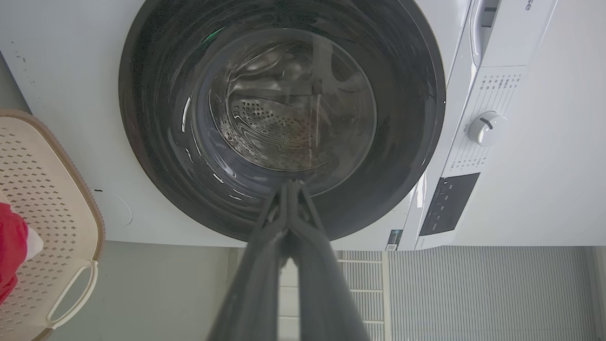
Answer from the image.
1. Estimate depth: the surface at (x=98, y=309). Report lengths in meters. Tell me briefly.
The depth of the surface at (x=98, y=309) is 0.629 meters.
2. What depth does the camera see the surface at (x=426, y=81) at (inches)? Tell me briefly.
In this image, the depth of the surface at (x=426, y=81) is roughly 14.6 inches.
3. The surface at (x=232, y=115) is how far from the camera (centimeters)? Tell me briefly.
The camera sees the surface at (x=232, y=115) at a depth of 48.9 centimeters.
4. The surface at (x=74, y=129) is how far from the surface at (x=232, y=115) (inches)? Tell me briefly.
The real-world distance between the surface at (x=232, y=115) and the surface at (x=74, y=129) is approximately 11.3 inches.
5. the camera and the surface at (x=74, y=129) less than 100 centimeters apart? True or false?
true
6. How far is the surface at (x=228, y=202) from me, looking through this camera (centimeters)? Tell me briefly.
In camera coordinates, the surface at (x=228, y=202) has a depth of 50.0 centimeters.
